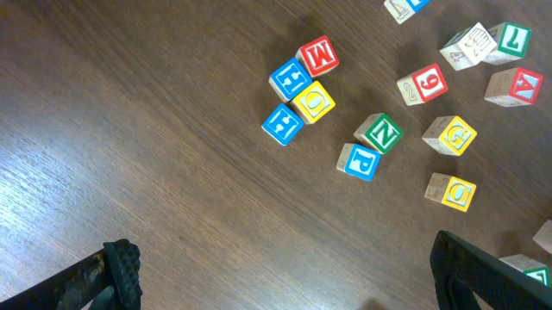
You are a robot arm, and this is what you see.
**Tell me how far it is between pixel (239, 232) and pixel (191, 245).
A: 138 mm
B: 53 mm
C: 33 mm
D: 86 mm**
B: 53 mm

**Range to pixel (72, 43)?
A: 593 mm
B: 281 mm
C: 2639 mm
D: 1251 mm**
B: 281 mm

**Check: pixel (191, 245) nearer than 500 mm to camera?
A: No
B: Yes**
B: Yes

**Not the pixel distance, the real one: how far is pixel (235, 255) from pixel (487, 22)?
A: 381 mm
B: 601 mm**
A: 381 mm

**I need to know if pixel (371, 196) is closer than 690 mm to the camera.
A: No
B: Yes**
B: Yes

**Can you estimate how far pixel (371, 196) is from pixel (72, 43)?
A: 353 mm
B: 722 mm**
A: 353 mm

**Estimate how far from the lens pixel (161, 27) is.
A: 545 mm
B: 286 mm**
B: 286 mm

**How far into the scene is pixel (235, 255), counting from the camera?
A: 515 mm
B: 308 mm**
B: 308 mm

